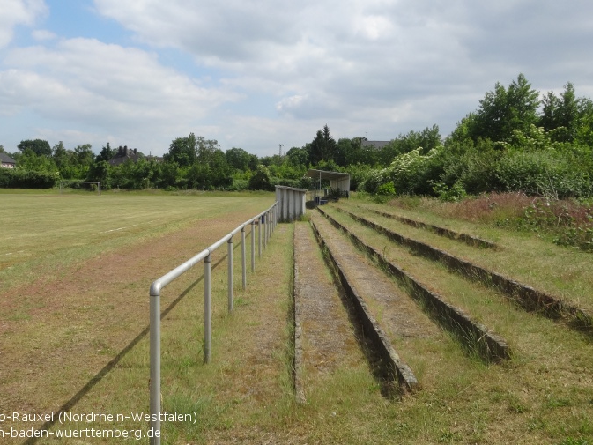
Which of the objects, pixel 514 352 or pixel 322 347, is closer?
pixel 514 352

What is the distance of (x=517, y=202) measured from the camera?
47.0 ft

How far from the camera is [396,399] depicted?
375 cm

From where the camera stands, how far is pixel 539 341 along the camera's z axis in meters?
4.35

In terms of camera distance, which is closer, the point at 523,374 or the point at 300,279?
the point at 523,374

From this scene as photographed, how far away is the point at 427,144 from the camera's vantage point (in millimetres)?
63709

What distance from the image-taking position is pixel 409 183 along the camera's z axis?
3106cm

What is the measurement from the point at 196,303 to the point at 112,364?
2.48 metres

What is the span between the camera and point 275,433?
343 centimetres

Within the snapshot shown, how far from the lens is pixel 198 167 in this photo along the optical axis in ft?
241

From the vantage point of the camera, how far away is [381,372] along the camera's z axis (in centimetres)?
447

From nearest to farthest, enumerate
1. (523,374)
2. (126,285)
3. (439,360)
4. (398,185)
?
(523,374) → (439,360) → (126,285) → (398,185)

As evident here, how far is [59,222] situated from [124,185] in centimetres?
5219

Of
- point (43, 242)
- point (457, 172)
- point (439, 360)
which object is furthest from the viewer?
point (457, 172)

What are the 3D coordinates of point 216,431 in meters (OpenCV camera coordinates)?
(-0.54, 1.41, 3.48)

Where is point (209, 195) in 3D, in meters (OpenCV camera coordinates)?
(-11.68, -3.65, 68.79)

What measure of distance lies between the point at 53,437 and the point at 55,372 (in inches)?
50.4

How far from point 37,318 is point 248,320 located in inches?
104

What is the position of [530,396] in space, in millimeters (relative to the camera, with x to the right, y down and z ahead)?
(1486, 1111, 3418)

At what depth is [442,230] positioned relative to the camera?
1273cm

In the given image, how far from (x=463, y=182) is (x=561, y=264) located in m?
15.6

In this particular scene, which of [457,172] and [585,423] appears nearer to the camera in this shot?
[585,423]

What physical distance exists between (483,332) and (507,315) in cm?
88
